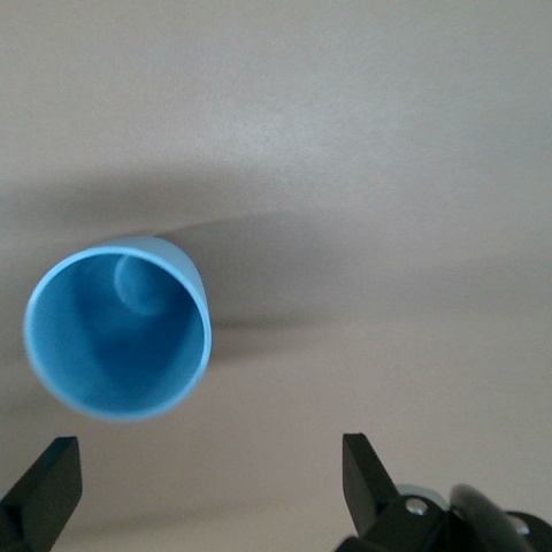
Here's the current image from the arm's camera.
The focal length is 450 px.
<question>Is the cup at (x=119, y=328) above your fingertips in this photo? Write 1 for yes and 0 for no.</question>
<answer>1</answer>
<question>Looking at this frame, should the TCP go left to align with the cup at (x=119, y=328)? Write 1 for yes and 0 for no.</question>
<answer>1</answer>
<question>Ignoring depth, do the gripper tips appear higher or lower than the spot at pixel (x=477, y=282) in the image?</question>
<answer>lower</answer>
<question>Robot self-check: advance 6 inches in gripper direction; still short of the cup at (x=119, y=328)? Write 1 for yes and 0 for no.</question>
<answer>0</answer>
